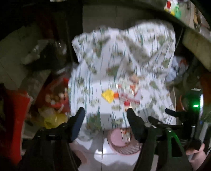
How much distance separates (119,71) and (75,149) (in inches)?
23.41

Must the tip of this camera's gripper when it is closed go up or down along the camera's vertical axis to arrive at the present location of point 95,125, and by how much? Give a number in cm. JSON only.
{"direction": "down", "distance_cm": 11.8}

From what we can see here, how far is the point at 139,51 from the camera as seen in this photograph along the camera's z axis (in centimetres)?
34.2

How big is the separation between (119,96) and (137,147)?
0.353 m

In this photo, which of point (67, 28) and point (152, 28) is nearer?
point (152, 28)

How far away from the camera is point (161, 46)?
32.6cm

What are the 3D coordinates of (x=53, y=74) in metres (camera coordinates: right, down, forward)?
(-0.391, -0.099, 0.524)

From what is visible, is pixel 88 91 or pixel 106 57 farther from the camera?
pixel 88 91

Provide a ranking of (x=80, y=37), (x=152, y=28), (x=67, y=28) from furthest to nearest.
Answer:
(x=80, y=37)
(x=67, y=28)
(x=152, y=28)

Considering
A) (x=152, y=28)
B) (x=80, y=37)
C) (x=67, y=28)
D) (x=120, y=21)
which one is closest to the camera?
(x=152, y=28)

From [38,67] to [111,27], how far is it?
710 mm

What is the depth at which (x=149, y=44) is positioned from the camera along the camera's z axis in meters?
0.337

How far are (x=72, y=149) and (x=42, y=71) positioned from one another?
609 millimetres

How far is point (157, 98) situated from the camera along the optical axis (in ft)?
1.282

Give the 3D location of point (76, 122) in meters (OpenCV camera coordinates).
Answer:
(-0.034, 0.042, 0.086)

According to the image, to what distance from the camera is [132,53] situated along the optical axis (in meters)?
0.372

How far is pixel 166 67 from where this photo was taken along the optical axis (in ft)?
1.444

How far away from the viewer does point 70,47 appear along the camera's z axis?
1.543 ft

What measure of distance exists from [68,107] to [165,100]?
0.635 metres

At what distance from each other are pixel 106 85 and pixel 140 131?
36.8 centimetres

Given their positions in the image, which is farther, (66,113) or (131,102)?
(66,113)

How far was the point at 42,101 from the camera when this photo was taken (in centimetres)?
42.4

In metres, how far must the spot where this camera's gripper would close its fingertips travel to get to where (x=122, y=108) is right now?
0.243

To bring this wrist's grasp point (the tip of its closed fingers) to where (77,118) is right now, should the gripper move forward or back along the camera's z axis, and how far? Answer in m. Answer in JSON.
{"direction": "back", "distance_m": 0.038}

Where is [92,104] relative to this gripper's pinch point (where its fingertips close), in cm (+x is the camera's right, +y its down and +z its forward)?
(-5.8, 4.2, 22.6)

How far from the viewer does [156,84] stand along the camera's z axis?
1.516 ft

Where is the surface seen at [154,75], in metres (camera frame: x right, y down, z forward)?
(0.351, -0.087, 0.492)
